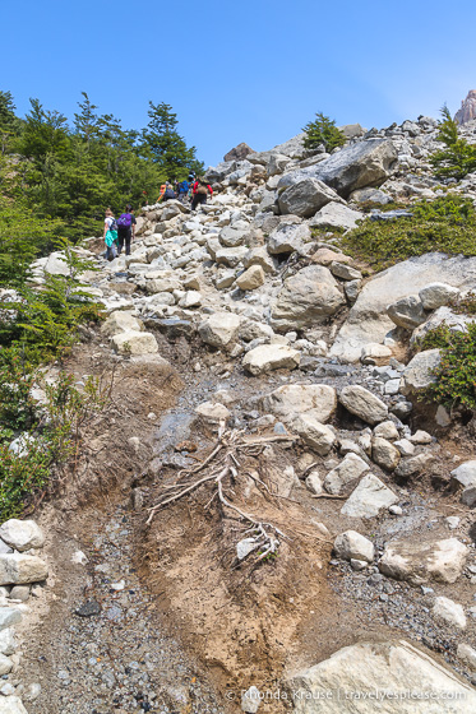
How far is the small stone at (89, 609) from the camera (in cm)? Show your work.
Endpoints: (75, 610), (100, 610)
Real size ≈ 24.5 cm
Size in pixels = 100 - 75 = 25 px
Focal length ≈ 450 px
Depth = focal length * real size / size in pixels = 450 * 24.5 / 25 = 441.0 cm
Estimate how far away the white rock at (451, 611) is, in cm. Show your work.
Endpoints: (433, 603), (466, 622)
Real size ≈ 32.2 cm
Size in pixels = sqrt((466 - 433)^2 + (622 - 603)^2) = 38 px
Depth = focal length * real size / size in pixels = 450 * 32.2 / 38 = 381.3 cm
